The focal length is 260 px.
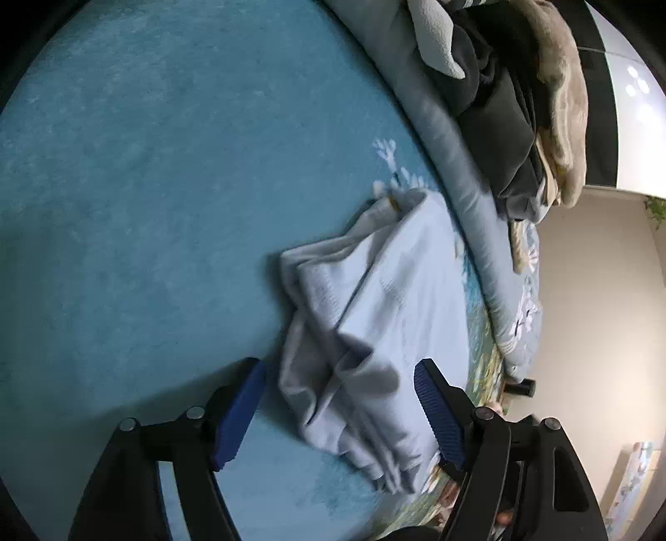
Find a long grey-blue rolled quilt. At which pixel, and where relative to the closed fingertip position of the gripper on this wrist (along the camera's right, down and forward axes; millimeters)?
(458, 167), offset (123, -159, 85)

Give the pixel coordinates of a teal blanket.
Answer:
(146, 208)

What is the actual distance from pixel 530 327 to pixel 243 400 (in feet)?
3.737

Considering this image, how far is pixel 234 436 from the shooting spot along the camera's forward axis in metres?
0.072

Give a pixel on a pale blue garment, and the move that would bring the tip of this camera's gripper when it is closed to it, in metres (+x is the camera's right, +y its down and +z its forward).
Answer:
(375, 316), offset (0.019, -0.022, -0.010)

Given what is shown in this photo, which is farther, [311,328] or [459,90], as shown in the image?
[459,90]

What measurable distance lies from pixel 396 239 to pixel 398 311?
0.038 metres

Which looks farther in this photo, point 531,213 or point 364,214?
point 531,213

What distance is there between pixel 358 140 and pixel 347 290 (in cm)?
11.0

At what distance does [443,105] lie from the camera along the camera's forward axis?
175 mm

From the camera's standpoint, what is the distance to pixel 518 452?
0.059 m

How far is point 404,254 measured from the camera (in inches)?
5.39

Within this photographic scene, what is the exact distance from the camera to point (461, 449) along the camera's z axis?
65mm

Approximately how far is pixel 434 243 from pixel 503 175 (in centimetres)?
13.4

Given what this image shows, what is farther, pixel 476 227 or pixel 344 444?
pixel 476 227

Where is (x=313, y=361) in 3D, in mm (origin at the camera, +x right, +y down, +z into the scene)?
(-11, 33, 117)

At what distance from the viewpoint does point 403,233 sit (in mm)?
135

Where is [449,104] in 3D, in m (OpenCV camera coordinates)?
(0.105, -0.173, 0.174)

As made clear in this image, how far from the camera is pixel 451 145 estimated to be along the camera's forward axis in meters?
0.199

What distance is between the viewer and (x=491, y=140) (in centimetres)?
17.2
